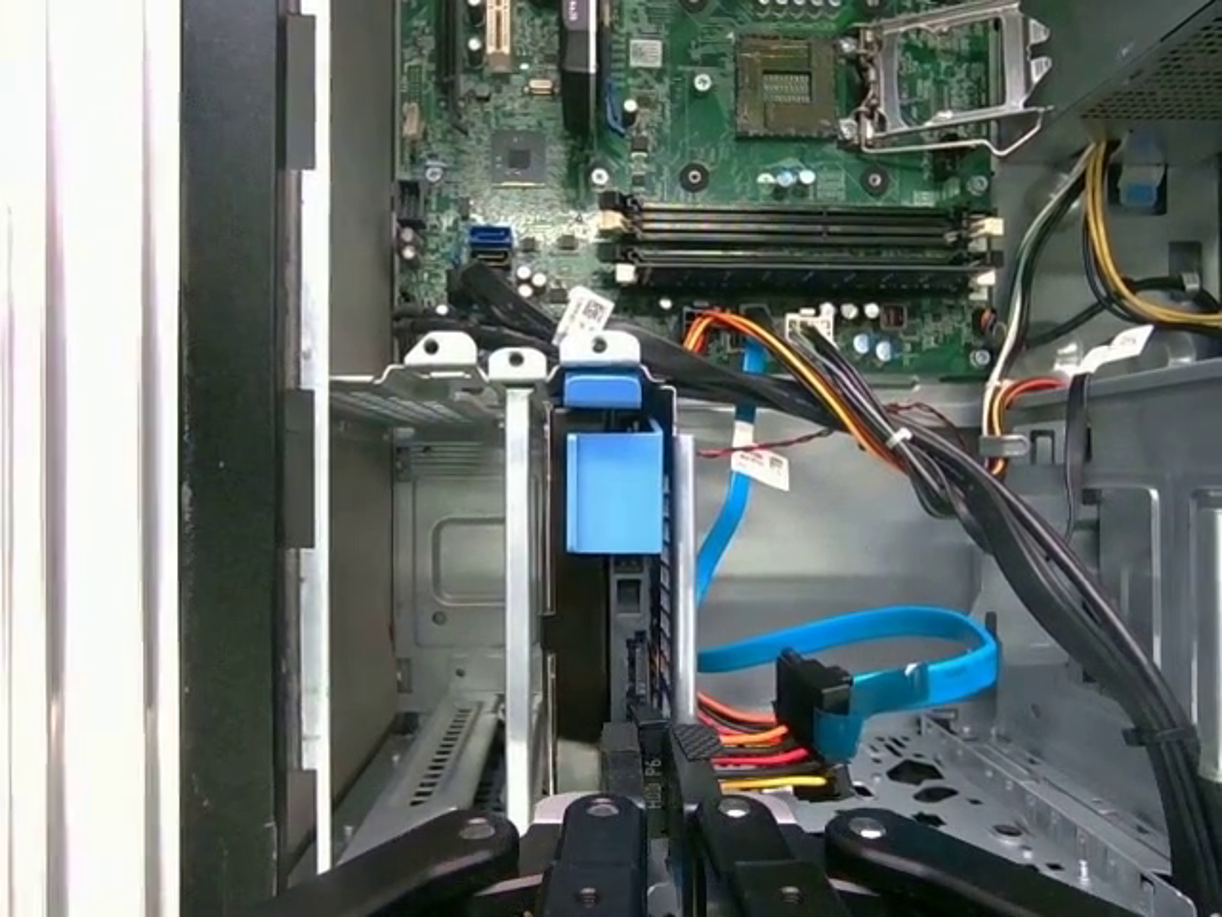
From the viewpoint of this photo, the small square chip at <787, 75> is 30.8 cm away.
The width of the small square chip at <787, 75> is 4.0 cm.
